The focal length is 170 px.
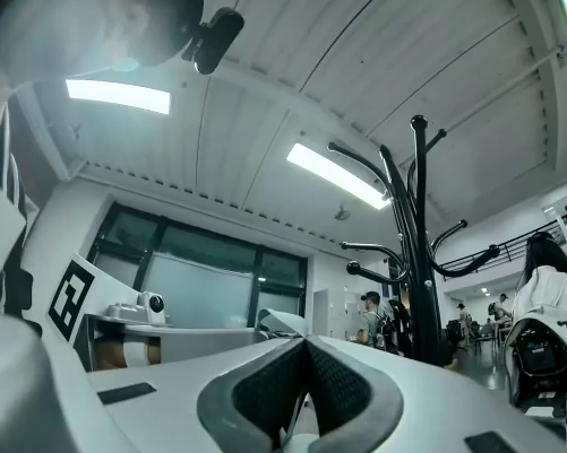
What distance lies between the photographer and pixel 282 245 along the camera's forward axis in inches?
121.33

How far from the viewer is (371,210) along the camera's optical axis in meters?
2.33

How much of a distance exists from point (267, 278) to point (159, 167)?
7.894 feet

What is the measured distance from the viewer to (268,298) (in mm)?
2763

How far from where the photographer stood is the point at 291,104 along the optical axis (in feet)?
3.91

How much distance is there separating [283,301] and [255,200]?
1788mm

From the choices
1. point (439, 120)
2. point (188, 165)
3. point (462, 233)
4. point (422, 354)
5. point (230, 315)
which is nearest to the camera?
point (422, 354)

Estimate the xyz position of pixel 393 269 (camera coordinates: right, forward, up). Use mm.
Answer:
(3132, 4162, -1175)

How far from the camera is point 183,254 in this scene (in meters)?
2.55

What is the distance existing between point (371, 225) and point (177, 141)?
298.0 cm

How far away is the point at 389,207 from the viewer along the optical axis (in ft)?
7.18

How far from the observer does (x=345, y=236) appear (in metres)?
3.07

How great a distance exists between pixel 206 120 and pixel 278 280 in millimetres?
2611

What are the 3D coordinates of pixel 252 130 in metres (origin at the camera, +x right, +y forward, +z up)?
(-0.310, 1.600, 0.942)

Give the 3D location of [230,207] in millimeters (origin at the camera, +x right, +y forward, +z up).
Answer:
(-851, 2731, 316)

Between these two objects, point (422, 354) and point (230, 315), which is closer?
point (422, 354)

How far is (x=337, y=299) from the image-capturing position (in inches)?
94.39

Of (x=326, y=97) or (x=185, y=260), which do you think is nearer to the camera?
(x=326, y=97)

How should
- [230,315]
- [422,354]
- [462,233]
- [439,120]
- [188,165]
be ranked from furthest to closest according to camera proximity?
[462,233] → [230,315] → [188,165] → [439,120] → [422,354]

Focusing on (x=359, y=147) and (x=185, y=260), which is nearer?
(x=359, y=147)

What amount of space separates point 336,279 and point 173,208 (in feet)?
10.14

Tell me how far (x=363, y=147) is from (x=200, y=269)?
8.890 ft

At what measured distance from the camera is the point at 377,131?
4.524 ft
